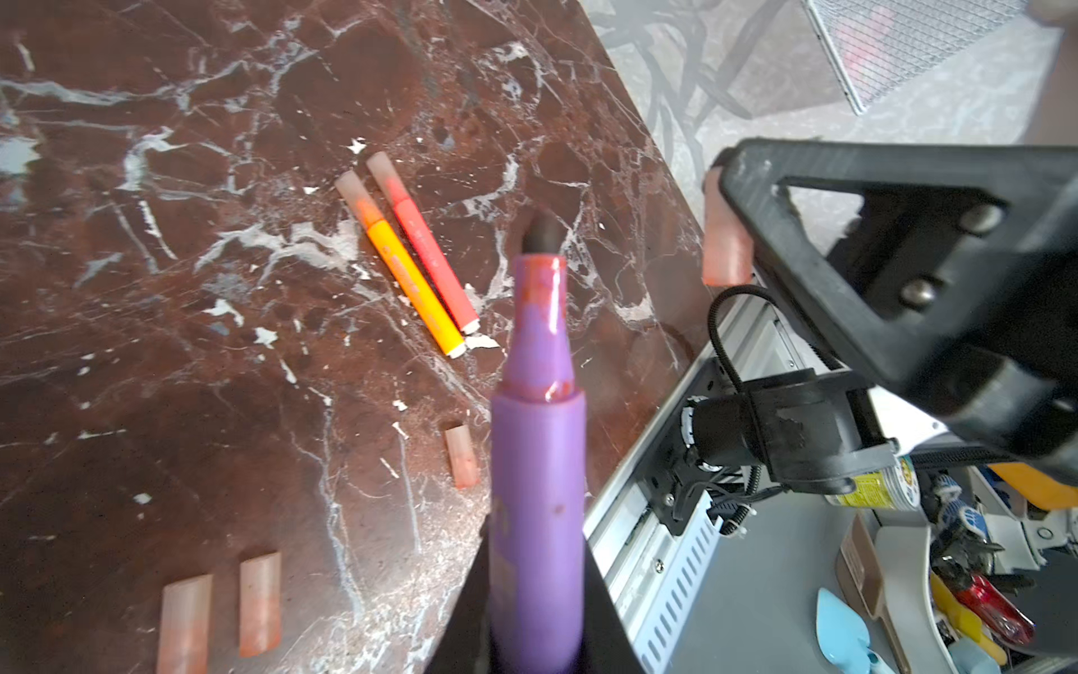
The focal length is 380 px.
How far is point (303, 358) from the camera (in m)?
0.218
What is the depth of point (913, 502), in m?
0.468
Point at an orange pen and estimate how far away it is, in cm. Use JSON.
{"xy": [350, 186], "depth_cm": 25.0}
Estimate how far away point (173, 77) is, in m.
0.218
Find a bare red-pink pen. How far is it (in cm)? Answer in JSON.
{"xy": [458, 305], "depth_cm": 27.3}
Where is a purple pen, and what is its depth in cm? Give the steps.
Position in the image: (537, 403)
Endpoints: (492, 443), (584, 444)
Apparent size = sqrt((584 - 492)^2 + (444 - 443)^2) = 92 px
Actual size ≈ 1.4 cm
Depth = focal length * actual size / apparent size = 380 * 1.4 / 92 = 5.8 cm
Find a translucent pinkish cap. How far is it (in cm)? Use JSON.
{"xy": [379, 164], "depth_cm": 26.7}
